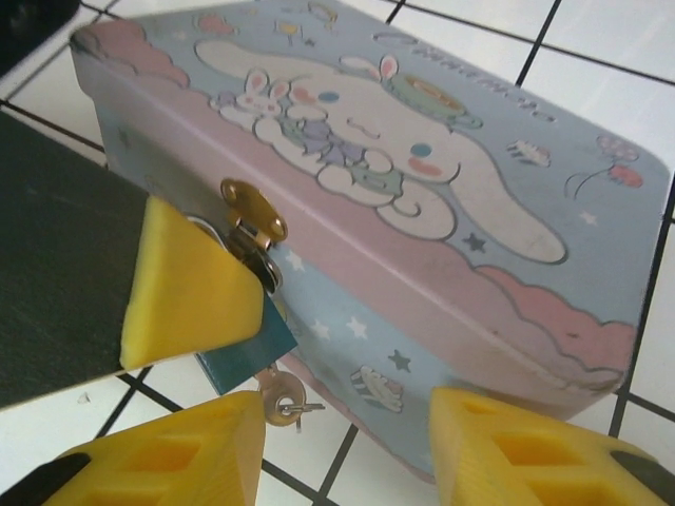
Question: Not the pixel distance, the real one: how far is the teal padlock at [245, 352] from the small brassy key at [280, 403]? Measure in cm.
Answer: About 1.7 cm

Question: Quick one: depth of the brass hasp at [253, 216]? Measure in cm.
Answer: About 10.6 cm

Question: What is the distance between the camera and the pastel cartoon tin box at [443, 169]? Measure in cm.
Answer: About 12.2 cm

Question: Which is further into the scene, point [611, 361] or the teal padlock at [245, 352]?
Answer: The teal padlock at [245, 352]

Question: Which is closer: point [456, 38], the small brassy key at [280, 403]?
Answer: The small brassy key at [280, 403]

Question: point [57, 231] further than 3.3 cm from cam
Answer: Yes

